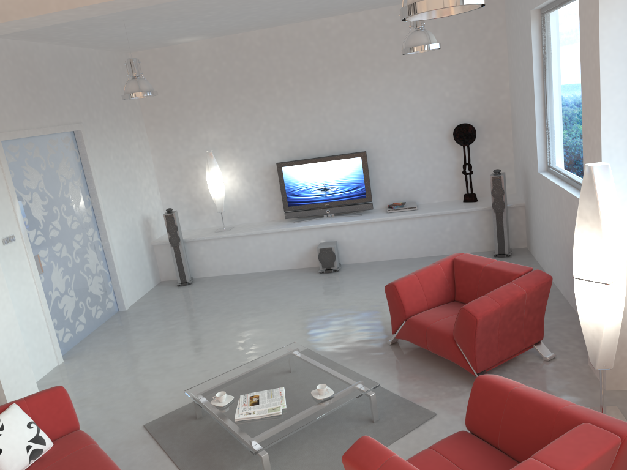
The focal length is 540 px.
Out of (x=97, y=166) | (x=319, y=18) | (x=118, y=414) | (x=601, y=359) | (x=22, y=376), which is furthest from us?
(x=319, y=18)

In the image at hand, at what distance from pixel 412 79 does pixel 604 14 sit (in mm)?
4451

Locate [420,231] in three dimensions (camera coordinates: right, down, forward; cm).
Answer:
(152, -5, 773)

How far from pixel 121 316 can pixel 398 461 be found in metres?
5.55

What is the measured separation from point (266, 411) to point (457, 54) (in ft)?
19.0

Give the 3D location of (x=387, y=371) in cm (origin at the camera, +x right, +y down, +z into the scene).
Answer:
(66, 121, 481)

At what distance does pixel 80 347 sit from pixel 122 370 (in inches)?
43.6

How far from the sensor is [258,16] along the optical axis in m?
6.78

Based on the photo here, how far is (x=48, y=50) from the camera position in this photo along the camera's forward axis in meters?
6.42

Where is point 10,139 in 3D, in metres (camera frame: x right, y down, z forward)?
(-3.14, -0.99, 5.62)

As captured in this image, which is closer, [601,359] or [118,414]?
[601,359]

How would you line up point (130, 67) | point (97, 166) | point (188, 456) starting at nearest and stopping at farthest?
point (188, 456), point (130, 67), point (97, 166)

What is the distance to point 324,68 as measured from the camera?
312 inches

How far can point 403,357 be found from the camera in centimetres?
503

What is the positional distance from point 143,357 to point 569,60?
5.27m

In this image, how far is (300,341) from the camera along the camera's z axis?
18.6 feet

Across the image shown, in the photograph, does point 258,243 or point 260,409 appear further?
point 258,243

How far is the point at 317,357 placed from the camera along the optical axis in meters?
4.64

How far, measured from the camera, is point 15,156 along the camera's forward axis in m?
5.83

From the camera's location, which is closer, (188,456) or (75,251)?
(188,456)

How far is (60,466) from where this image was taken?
348 centimetres

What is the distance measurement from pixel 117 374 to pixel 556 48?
5623 millimetres

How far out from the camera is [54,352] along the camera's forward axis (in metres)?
5.98
